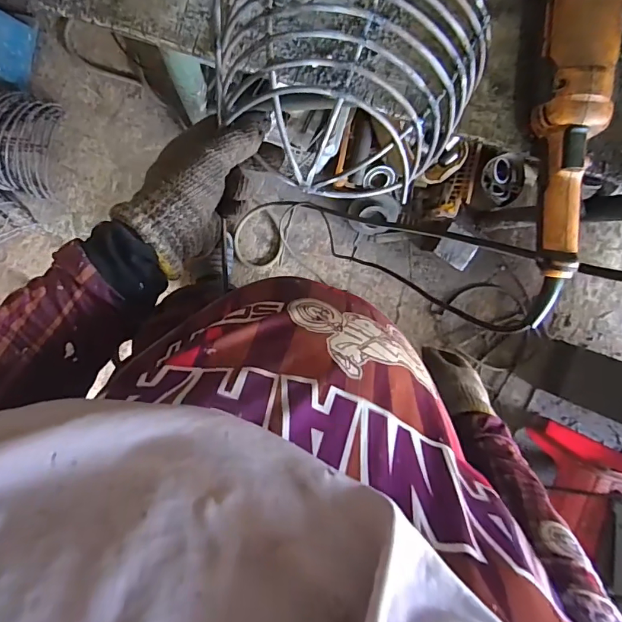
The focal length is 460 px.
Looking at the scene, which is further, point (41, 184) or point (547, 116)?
point (41, 184)

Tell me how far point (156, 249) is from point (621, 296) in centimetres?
147.6

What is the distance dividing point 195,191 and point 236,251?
96.0 centimetres

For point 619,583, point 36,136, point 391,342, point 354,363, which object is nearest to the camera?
point 354,363

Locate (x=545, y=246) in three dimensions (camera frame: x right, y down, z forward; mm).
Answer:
(206, -61, 417)

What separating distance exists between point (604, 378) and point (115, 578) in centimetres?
140.4

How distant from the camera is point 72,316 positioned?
0.317 meters

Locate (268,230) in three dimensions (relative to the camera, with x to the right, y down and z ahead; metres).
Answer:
(-0.127, -0.238, 1.282)

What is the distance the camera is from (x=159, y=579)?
16.3 centimetres

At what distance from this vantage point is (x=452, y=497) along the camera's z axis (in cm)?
27.1

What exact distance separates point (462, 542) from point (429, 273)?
1.172 m

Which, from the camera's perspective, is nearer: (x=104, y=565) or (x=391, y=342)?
(x=104, y=565)

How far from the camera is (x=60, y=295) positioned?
1.030 feet

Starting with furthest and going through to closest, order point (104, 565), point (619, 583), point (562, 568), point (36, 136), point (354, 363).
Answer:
point (619, 583) → point (36, 136) → point (562, 568) → point (354, 363) → point (104, 565)

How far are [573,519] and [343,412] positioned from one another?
4.037ft

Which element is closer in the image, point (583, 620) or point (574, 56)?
point (583, 620)

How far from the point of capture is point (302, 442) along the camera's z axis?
0.841 feet

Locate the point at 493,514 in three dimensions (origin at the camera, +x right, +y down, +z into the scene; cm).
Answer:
(9.9, 10.9, 28.3)

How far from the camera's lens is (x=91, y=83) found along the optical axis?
1.167 meters

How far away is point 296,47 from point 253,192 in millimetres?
870

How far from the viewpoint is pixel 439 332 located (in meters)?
1.375

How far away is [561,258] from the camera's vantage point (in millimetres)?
410

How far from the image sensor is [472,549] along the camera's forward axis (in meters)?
0.239
